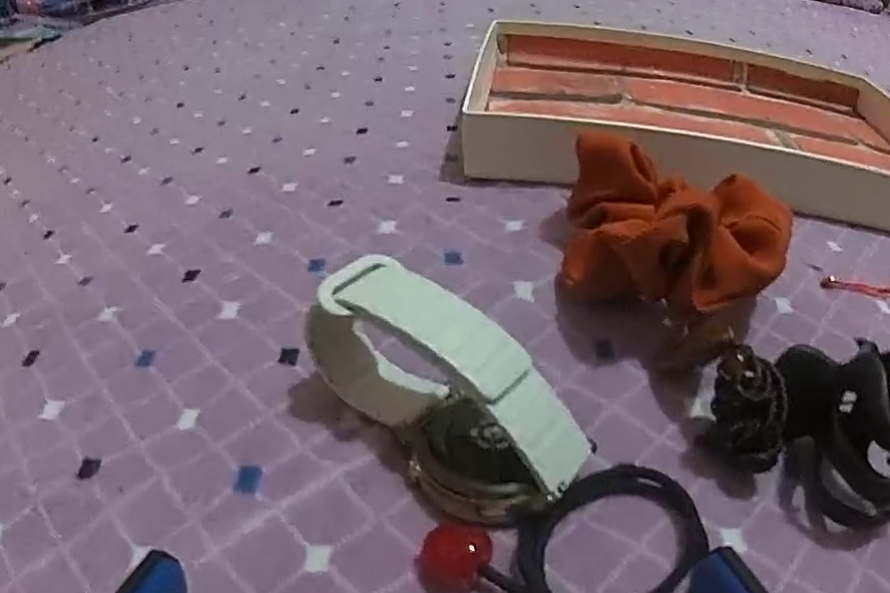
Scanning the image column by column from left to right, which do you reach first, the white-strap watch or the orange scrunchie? the white-strap watch
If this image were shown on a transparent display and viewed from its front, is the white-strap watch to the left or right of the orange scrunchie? left
